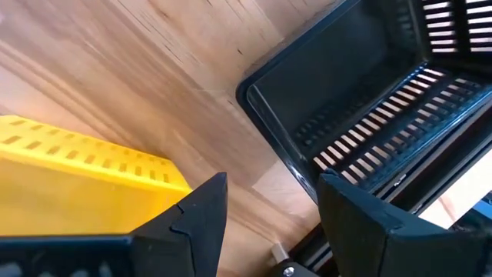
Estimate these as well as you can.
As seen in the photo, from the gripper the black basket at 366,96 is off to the right.
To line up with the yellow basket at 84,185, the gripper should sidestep left.
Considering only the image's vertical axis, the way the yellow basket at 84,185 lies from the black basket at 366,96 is down.
